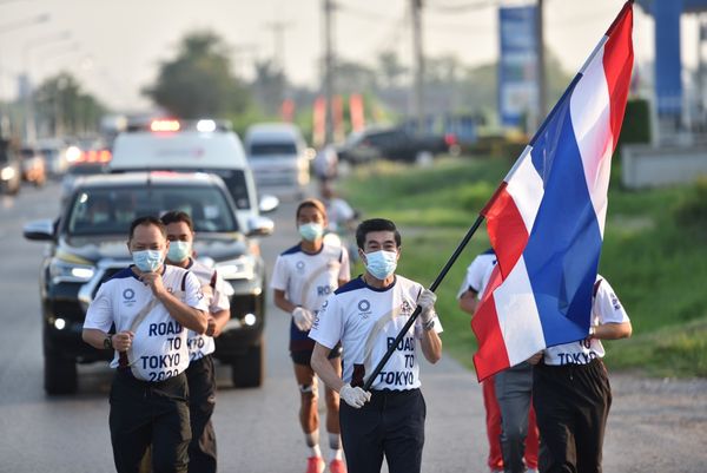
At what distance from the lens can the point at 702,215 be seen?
22938mm

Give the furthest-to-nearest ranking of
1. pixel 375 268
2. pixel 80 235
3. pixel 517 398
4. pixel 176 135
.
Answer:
pixel 176 135, pixel 80 235, pixel 517 398, pixel 375 268

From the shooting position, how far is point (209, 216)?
14.0 m

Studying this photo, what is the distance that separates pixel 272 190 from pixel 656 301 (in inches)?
1099

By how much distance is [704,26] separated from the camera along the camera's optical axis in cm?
3966

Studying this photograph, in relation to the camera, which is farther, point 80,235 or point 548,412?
point 80,235

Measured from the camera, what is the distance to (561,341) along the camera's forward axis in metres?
7.37

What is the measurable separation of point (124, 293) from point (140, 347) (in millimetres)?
276

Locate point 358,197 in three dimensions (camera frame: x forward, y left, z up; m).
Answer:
(46.47, -0.15, 1.13)

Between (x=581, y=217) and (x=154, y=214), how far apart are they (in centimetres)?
691

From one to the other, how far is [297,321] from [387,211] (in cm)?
2949

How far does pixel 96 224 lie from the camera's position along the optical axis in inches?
541

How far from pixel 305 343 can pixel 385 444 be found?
2788 millimetres

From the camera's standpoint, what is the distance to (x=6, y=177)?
56125mm

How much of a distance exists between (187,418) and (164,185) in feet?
21.4

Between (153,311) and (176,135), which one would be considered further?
(176,135)

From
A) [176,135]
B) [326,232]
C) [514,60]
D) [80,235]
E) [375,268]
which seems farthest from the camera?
[514,60]

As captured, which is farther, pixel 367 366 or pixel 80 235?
pixel 80 235

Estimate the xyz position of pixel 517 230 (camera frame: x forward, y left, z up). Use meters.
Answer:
(7.50, -0.77, 0.03)

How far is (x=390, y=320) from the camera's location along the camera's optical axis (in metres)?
7.33

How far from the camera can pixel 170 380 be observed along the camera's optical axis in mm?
7816

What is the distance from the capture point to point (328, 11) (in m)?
70.8

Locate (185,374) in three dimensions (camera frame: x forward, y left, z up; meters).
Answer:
(8.40, 0.88, -0.72)
